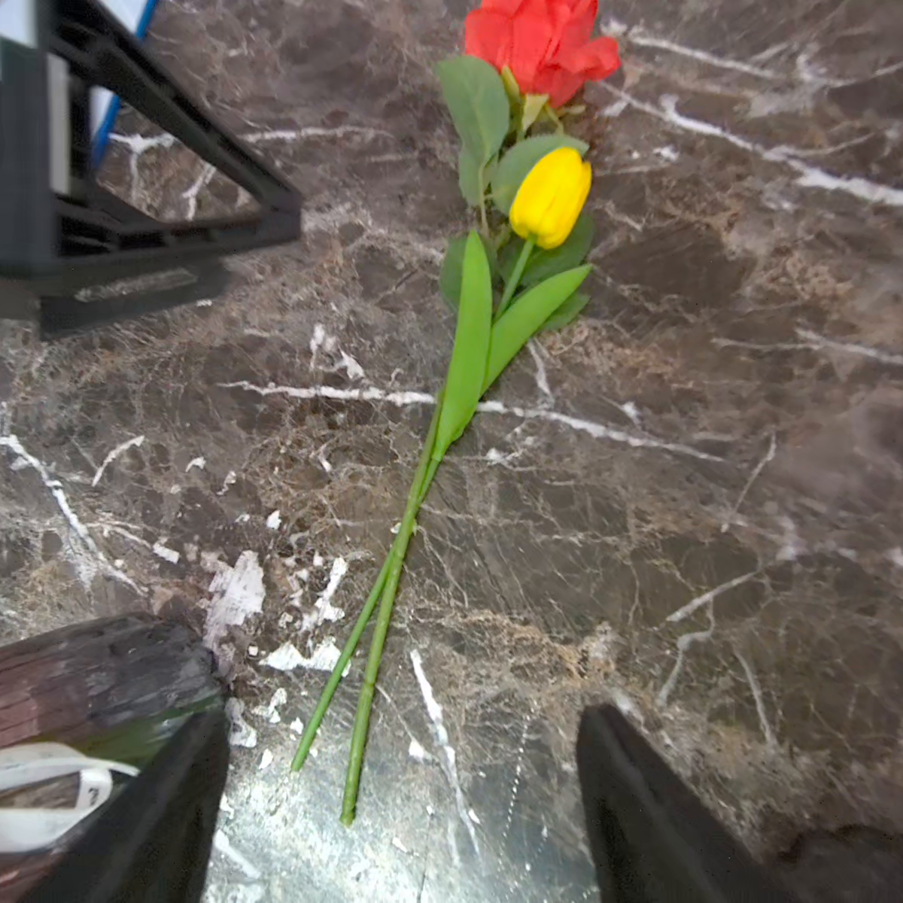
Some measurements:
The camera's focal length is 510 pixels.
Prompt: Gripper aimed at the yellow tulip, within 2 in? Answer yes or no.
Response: No.

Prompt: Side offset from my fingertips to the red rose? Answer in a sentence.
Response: The left-right offset of the red rose with respect to the end effector is 2.8 in right.

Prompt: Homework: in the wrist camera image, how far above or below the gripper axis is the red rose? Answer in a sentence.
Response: The up/down move of the end effector in its own frame that lines it up with the red rose is 6.0 in up.

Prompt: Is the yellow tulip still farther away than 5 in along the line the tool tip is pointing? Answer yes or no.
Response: Yes.

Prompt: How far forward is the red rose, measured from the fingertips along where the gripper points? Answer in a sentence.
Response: The gripper's remaining advance to be level with the red rose is 10.7 in.

